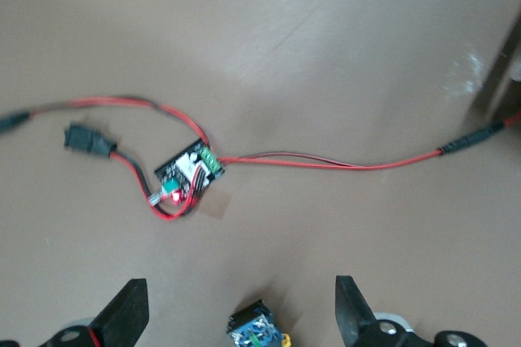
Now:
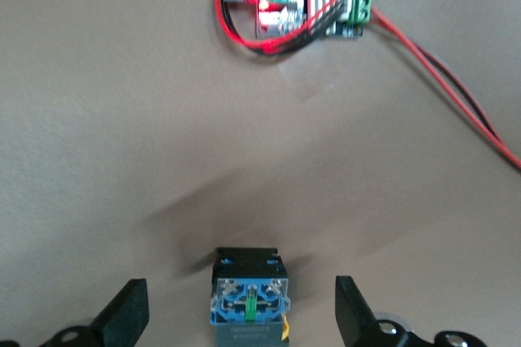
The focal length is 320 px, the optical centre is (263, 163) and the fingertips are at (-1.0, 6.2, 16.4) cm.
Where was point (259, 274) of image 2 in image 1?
[248, 320]
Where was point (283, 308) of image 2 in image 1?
[271, 332]
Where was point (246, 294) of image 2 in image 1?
[247, 335]
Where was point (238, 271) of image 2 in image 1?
[238, 324]
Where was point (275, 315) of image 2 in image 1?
[270, 338]
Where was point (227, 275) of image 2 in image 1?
[232, 330]
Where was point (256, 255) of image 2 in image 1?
[248, 309]
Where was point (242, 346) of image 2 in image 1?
out of view
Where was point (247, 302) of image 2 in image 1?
[251, 339]
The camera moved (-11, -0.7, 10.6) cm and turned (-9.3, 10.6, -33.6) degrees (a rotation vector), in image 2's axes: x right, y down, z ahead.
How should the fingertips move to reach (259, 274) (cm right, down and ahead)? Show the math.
Same point in image 1: (248, 320)
Lens distortion: small
Without the rotation = (248, 320) rotated by (9.3, -10.6, 33.6) degrees = (123, 218)
Disparity in x = 123 − 259 = -136 px
Pixels from centre = 123 − 263 = -140 px
Depth = (focal length × move right − pixels from centre × move ahead) / disparity = (320 × (-11) − (-140) × 10.6) / (-136) = (-3520 − (-1484)) / (-136) = -2036 / (-136) = 15.0 cm
Right of the camera = (x − centre x) × depth / focal length = (259 − 263) × 15.0 / 320 = -0.2 cm
Down from the camera = (y − centre y) × depth / focal length = (274 − 163) × 15.0 / 320 = 5.2 cm
From the fingertips = (right, down, depth) − fingertips = (-0.2, 5.2, 15.0) − (-1.0, 6.2, 16.4) = (0.8, -1.0, -1.4) cm
Between the fingers? maybe
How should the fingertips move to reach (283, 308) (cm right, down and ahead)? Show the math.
Same point in image 1: (271, 332)
Lens distortion: small
Without the rotation = (271, 332) rotated by (9.3, -10.6, 33.6) degrees = (138, 239)
Disparity in x = 138 − 283 = -145 px
Pixels from centre = 138 − 263 = -125 px
Depth = (focal length × move right − pixels from centre × move ahead) / disparity = (320 × (-11) − (-125) × 10.6) / (-145) = (-3520 − (-1325)) / (-145) = -2195 / (-145) = 15.1 cm
Right of the camera = (x − centre x) × depth / focal length = (283 − 263) × 15.1 / 320 = 0.9 cm
Down from the camera = (y − centre y) × depth / focal length = (308 − 163) × 15.1 / 320 = 6.8 cm
From the fingertips = (right, down, depth) − fingertips = (0.9, 6.8, 15.1) − (-1.0, 6.2, 16.4) = (1.9, 0.6, -1.3) cm
Between the fingers? yes
